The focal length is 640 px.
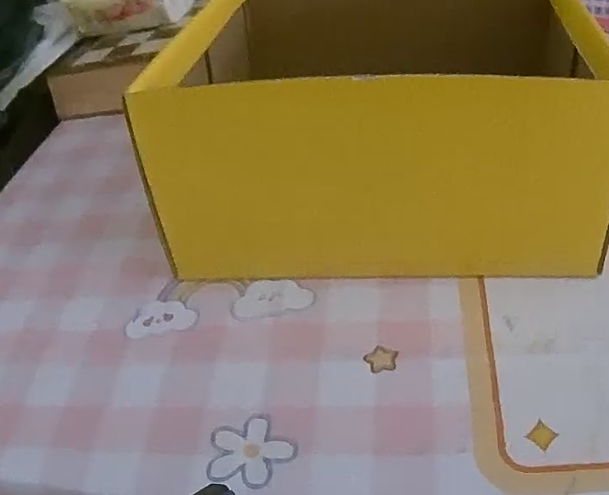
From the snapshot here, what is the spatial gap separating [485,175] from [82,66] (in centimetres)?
41.3

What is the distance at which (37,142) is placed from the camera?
55.8 centimetres

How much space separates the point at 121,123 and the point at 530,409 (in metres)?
0.43

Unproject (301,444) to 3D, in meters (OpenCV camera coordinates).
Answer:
(-0.003, 0.085, 0.268)

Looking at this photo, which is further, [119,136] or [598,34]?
[119,136]

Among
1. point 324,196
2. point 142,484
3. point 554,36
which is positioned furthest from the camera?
point 554,36

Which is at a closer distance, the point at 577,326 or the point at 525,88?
the point at 525,88

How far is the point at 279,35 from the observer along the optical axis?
1.571 ft

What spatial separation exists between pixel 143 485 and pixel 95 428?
0.146ft

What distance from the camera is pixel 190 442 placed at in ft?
0.91

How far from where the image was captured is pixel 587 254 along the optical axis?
1.034ft

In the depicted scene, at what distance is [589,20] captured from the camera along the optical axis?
0.32m

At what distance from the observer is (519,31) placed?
44.9 cm

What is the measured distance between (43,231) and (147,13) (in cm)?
25.5

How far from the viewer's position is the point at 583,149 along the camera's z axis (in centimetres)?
28.1

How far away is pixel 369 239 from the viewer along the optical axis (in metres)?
0.33

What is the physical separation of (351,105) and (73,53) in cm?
41.4

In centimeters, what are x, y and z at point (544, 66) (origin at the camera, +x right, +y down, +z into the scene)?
(17.1, -13.9, 43.7)

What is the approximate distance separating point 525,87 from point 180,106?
0.518 ft

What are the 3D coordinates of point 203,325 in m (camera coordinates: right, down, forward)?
(-0.054, 0.040, 0.334)

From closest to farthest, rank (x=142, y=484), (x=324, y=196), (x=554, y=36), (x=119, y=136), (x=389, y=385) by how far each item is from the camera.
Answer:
(x=142, y=484) < (x=389, y=385) < (x=324, y=196) < (x=554, y=36) < (x=119, y=136)

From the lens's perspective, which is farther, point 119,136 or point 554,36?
point 119,136

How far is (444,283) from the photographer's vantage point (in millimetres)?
334
